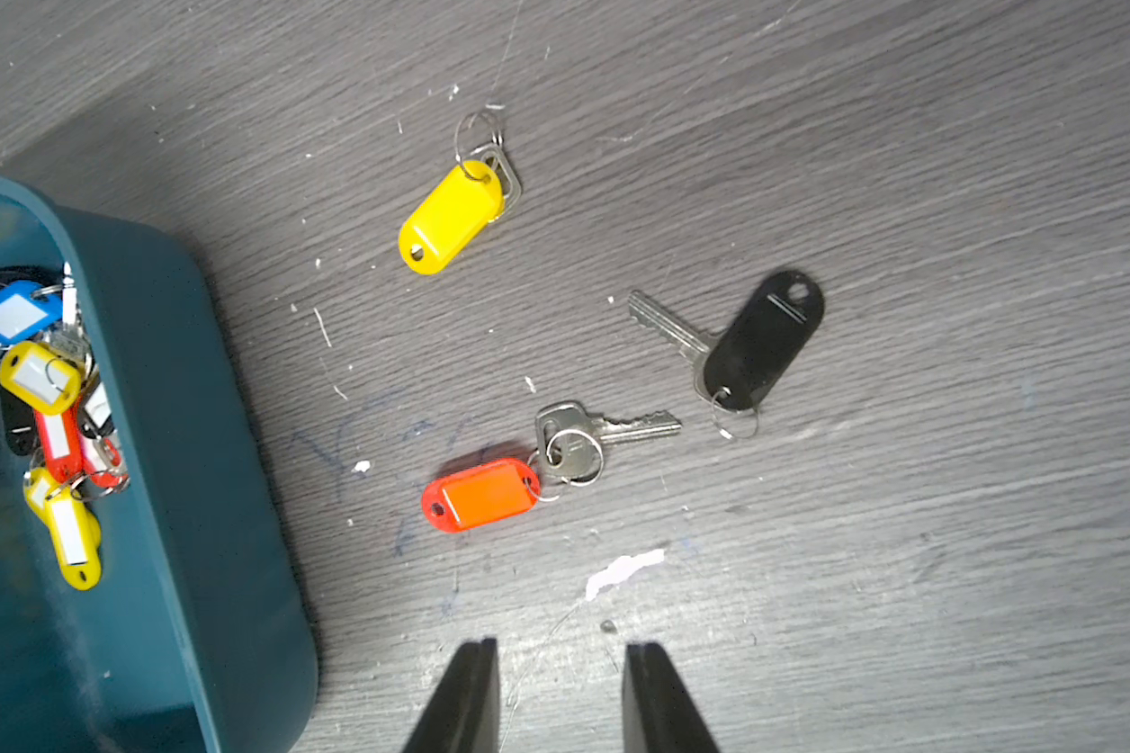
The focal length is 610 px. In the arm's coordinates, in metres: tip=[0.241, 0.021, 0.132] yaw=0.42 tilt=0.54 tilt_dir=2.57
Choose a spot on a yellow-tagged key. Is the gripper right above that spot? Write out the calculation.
Yellow-tagged key: pixel (449, 215)
Going straight down, the gripper lands at: (693, 470)
Offset right in the image ≈ -0.090 m
Offset up in the image ≈ 0.086 m
Image right, in the arm's axes = (cos(yaw), sin(yaw)) = (cos(0.42), sin(0.42)) = (0.913, 0.408)
Image up, in the arm's axes = (-sin(yaw), cos(yaw)) = (-0.408, 0.913)
Move = offset right * image right + offset up * image up = -0.090 * (0.913, 0.408) + 0.086 * (-0.408, 0.913) = (-0.117, 0.042) m
Goal = tip + move = (0.241, 0.021) + (-0.117, 0.042) = (0.124, 0.063) m
Distance to move = sqrt((-0.117)^2 + 0.042^2) = 0.124 m
Lined up (within 0.02 m)? 0.124 >= 0.02, so no
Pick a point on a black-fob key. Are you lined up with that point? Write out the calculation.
Black-fob key: pixel (763, 344)
Going straight down, the gripper lands at: (693, 470)
Offset right in the image ≈ 0.024 m
Offset up in the image ≈ 0.043 m
Image right, in the arm's axes = (cos(yaw), sin(yaw)) = (cos(0.42), sin(0.42)) = (0.913, 0.408)
Image up, in the arm's axes = (-sin(yaw), cos(yaw)) = (-0.408, 0.913)
Move = offset right * image right + offset up * image up = 0.024 * (0.913, 0.408) + 0.043 * (-0.408, 0.913) = (0.004, 0.049) m
Goal = tip + move = (0.241, 0.021) + (0.004, 0.049) = (0.245, 0.070) m
Distance to move = sqrt(0.004^2 + 0.049^2) = 0.049 m
Lined up (within 0.02 m)? 0.049 >= 0.02, so no
